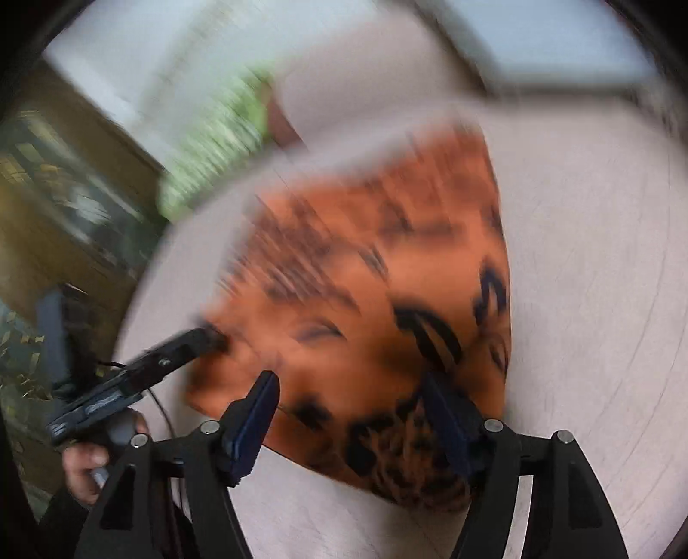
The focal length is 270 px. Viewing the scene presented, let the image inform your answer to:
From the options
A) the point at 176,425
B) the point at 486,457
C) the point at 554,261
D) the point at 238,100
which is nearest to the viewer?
the point at 486,457

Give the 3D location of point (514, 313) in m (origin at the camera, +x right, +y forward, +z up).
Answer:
(0.108, 0.144, -0.010)

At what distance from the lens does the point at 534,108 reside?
210 mm

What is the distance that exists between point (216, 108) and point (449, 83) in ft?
1.942

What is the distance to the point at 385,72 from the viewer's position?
37.9 cm

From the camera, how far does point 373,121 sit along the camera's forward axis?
367 mm

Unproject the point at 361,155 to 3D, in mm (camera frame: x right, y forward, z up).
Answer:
(23, 324, 195)

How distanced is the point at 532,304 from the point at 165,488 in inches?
8.02

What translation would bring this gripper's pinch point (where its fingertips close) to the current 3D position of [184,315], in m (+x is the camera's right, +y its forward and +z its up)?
(-0.252, 0.232, 0.009)

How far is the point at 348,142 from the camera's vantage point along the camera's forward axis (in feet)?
1.196

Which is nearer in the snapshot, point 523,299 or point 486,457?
point 486,457

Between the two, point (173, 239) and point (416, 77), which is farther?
point (173, 239)

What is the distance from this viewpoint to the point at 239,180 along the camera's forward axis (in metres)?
0.542

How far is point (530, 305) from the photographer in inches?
5.49

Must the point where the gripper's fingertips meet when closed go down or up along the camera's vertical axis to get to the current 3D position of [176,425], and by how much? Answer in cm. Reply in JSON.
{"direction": "down", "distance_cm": 10.6}

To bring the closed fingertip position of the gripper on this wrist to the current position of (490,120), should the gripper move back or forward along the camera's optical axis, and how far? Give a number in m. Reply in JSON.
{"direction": "forward", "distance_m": 0.107}

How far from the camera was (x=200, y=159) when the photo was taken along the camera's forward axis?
0.630 meters

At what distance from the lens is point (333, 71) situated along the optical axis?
41.3 cm

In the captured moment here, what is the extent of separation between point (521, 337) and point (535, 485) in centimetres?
10.4

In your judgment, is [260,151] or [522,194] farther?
[260,151]

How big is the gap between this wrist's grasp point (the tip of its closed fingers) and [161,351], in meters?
0.127

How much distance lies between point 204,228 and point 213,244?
4.76 inches

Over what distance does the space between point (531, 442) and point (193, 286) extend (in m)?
0.456

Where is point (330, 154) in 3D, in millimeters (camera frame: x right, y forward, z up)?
(-23, 371, 225)

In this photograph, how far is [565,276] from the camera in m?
0.132

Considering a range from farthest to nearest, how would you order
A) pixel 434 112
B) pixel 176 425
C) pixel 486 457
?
pixel 434 112 > pixel 176 425 > pixel 486 457

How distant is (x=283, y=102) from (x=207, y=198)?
0.335 m
